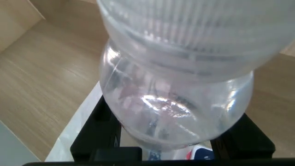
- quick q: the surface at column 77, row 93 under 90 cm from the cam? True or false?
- True
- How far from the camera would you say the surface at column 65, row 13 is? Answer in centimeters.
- 60.9 cm
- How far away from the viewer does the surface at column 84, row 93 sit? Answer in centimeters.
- 39.3 cm
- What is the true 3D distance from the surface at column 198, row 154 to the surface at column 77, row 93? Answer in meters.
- 0.319 m
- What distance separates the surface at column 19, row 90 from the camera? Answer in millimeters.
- 426 mm
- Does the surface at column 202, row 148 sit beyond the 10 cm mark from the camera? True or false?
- True
